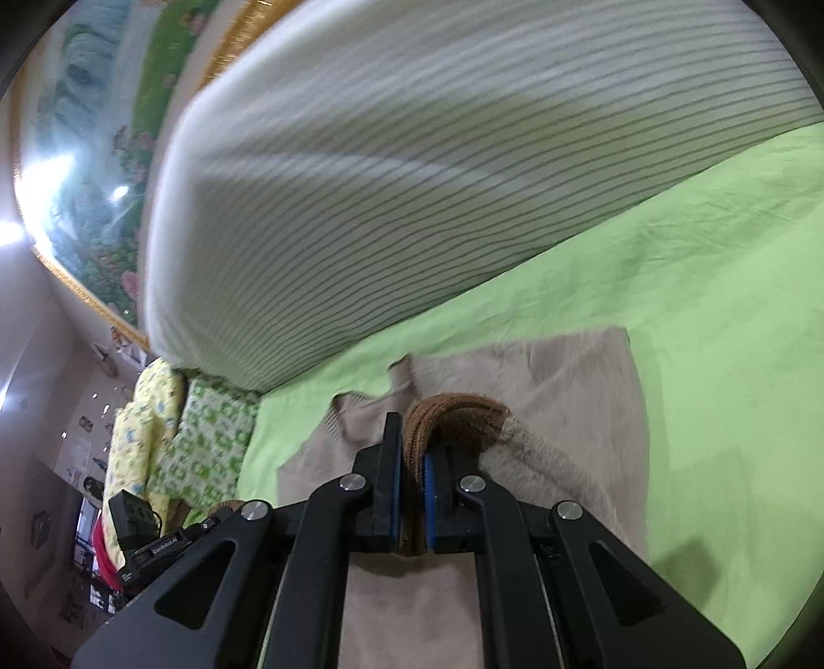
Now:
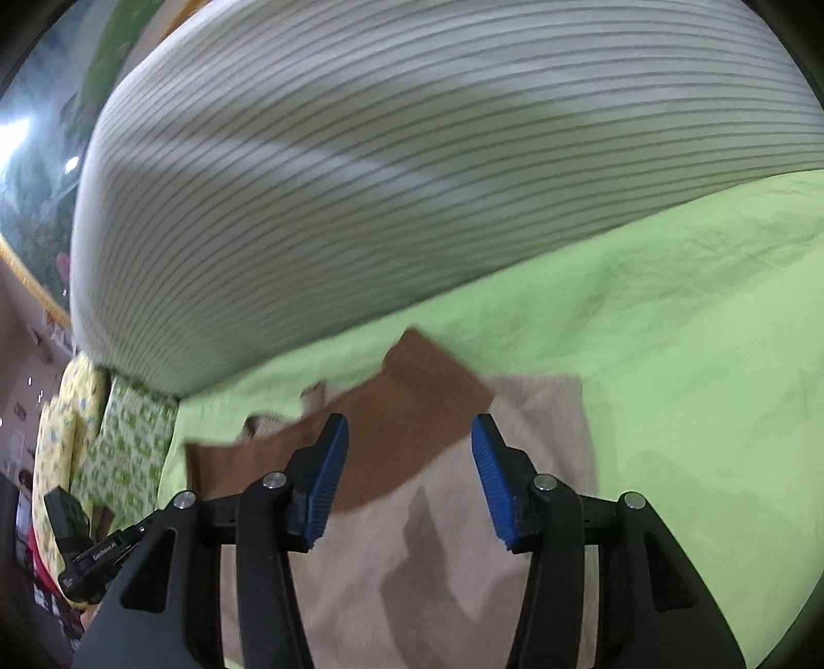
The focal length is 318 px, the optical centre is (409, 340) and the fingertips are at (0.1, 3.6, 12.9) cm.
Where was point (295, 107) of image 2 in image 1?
[369, 123]
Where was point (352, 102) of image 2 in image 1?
[417, 117]
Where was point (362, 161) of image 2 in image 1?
[431, 164]
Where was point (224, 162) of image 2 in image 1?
[310, 173]
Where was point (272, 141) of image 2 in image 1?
[352, 153]
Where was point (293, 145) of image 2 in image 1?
[370, 155]
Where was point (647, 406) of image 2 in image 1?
[685, 349]
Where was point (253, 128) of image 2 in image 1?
[333, 143]
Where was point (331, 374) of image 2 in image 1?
[416, 348]
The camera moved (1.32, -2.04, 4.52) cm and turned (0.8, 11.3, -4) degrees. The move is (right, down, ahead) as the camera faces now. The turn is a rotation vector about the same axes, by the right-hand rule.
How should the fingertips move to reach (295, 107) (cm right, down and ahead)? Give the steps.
Match in image 1: (369, 123)
Lens distortion: too large to triangulate
Depth by eye ≈ 15.4 cm
Right of the camera ≈ -7.4 cm
Down from the camera ≈ -15.0 cm
From the fingertips = (right, down, depth) − fingertips = (-7.4, -15.0, 15.4) − (0.1, 3.6, 12.9) = (-7.5, -18.6, 2.5) cm
Is that point where the fingertips would close? no
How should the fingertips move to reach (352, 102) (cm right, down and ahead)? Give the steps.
Match in image 1: (417, 117)
Lens distortion: too large to triangulate
Depth by eye ≈ 15.5 cm
Right of the camera ≈ -3.6 cm
Down from the camera ≈ -14.9 cm
From the fingertips = (right, down, depth) − fingertips = (-3.6, -14.9, 15.5) − (0.1, 3.6, 12.9) = (-3.7, -18.5, 2.6) cm
Is that point where the fingertips would close? no
